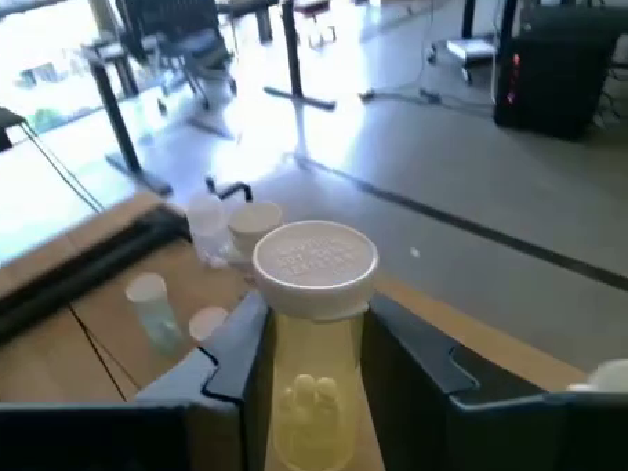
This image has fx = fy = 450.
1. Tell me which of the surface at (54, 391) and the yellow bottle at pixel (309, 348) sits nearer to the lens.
the yellow bottle at pixel (309, 348)
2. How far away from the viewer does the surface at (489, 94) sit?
around 2.99m
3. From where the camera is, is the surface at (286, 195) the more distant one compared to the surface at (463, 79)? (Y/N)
N
